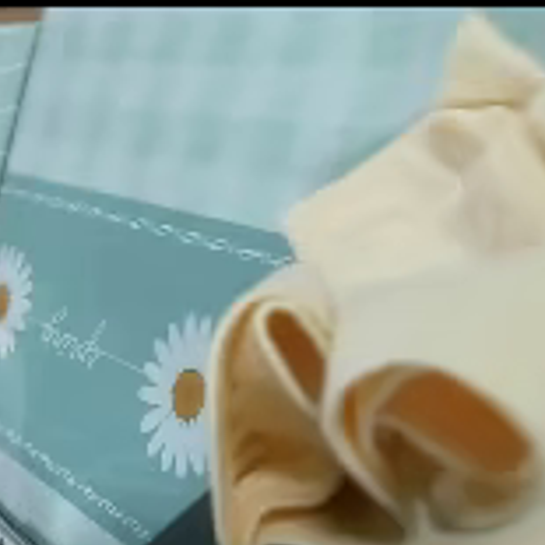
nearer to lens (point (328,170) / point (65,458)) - Point (328,170)
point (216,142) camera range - 627mm
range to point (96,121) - 750mm
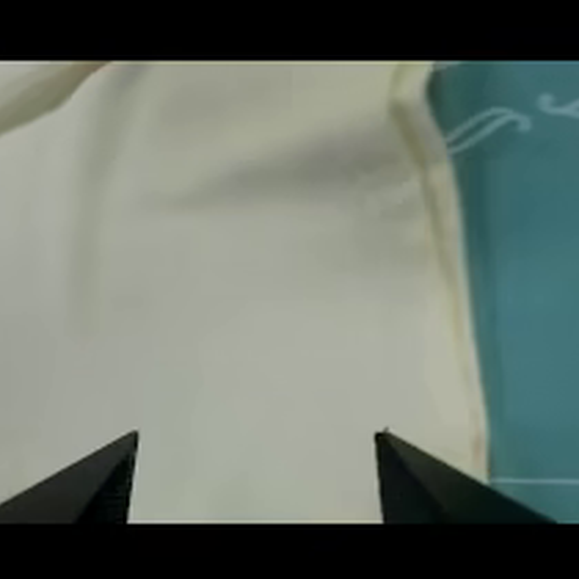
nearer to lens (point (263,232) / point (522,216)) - Point (522,216)
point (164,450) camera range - 307mm
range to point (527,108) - 185mm
